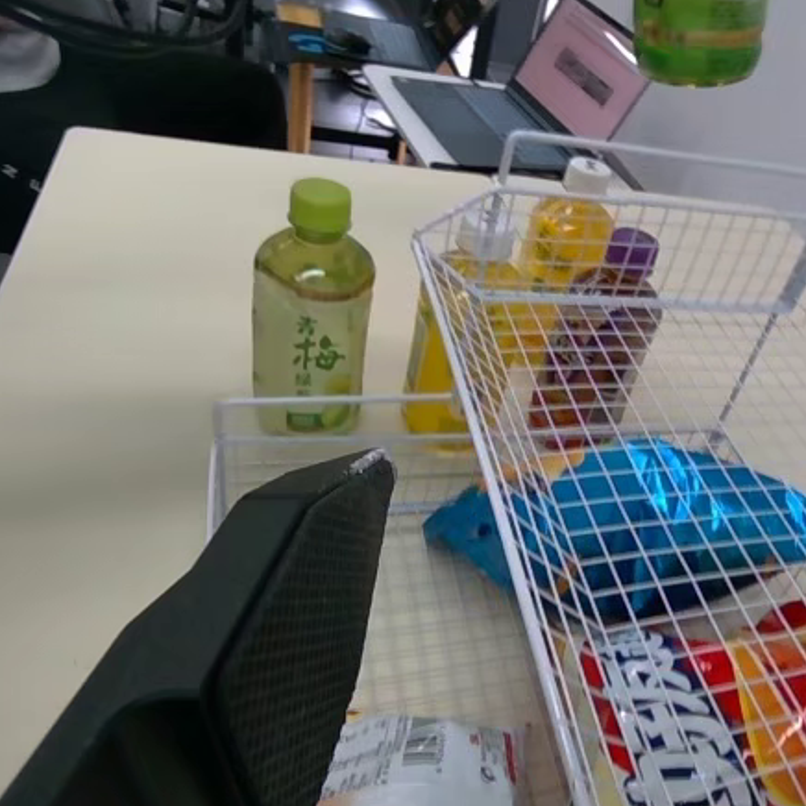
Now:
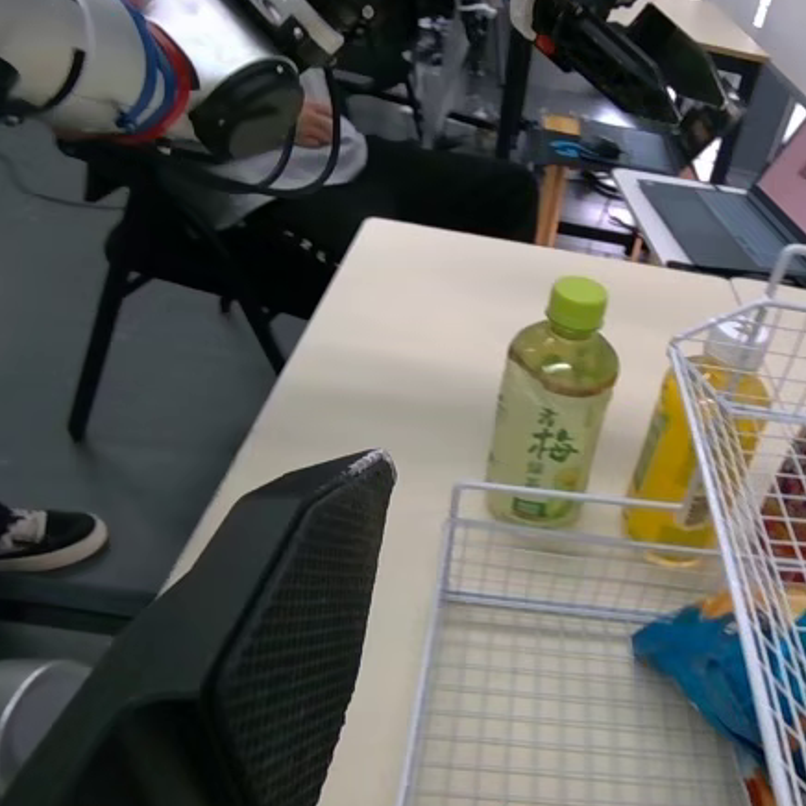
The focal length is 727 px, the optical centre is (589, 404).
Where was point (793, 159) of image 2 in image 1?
[548, 51]
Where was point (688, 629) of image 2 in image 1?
[467, 506]
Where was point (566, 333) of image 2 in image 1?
[312, 237]
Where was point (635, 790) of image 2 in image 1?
[439, 657]
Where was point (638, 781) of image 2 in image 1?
[441, 648]
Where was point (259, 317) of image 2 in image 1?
out of view
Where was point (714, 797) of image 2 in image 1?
[511, 648]
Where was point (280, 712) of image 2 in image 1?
on the gripper
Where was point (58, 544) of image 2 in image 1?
out of view
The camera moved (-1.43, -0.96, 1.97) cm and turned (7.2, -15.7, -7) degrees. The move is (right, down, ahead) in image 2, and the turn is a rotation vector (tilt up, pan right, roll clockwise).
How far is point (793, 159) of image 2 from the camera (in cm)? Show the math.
Same point in image 1: (548, 51)
Lens distortion: small
Without the rotation = (548, 51) rotated by (-7.2, 15.7, 7) degrees = (784, 159)
Disparity in x = 784 - 793 = -9 px, too small to triangulate
Estimated depth ~ 125.2 cm
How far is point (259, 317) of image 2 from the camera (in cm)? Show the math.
Same point in image 1: out of view, so can't triangulate
Estimated depth ~ 111.3 cm
